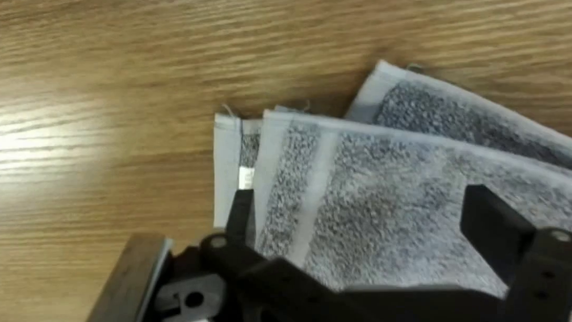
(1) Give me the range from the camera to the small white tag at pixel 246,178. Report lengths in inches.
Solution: It's roughly 8.8 in from the lens.
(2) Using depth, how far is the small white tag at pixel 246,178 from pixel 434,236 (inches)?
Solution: My estimate is 4.3 in.
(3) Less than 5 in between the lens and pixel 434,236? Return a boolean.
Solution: false
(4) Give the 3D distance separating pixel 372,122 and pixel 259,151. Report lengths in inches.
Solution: Looks like 2.5 in.
